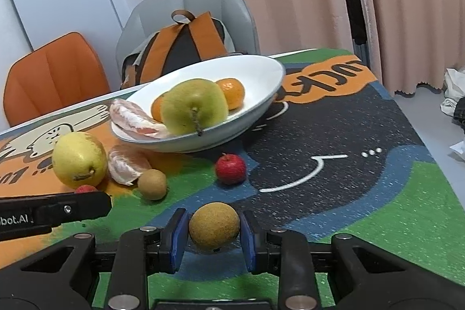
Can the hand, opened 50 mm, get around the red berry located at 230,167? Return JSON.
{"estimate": true}

